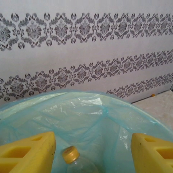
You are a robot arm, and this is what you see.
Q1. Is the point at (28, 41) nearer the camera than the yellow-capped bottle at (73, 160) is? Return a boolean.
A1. false

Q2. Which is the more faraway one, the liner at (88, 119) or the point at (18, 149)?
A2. liner at (88, 119)

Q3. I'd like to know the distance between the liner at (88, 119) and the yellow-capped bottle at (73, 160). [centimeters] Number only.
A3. 9.1

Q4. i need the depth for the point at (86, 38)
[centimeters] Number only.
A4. 36.8

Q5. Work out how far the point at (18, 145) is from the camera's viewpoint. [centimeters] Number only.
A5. 7.3

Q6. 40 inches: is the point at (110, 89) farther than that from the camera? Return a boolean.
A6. false

